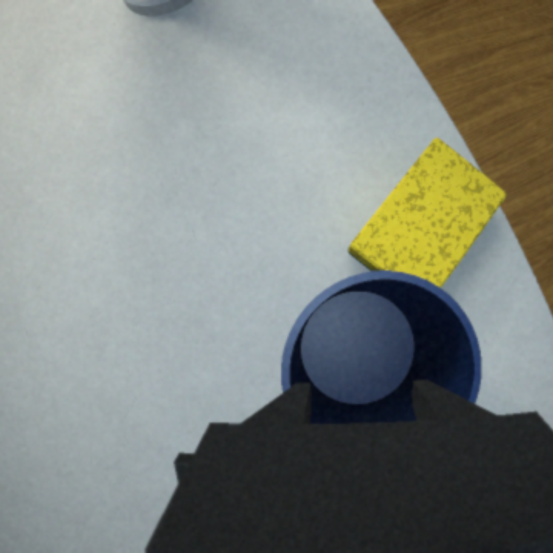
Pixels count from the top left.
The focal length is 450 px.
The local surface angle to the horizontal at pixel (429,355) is 89°.
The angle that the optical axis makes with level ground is 84°.
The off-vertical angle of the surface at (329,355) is 90°.
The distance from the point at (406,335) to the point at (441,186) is 114 millimetres.
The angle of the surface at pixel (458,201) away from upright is 90°.
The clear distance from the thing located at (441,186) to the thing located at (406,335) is 5 millimetres.
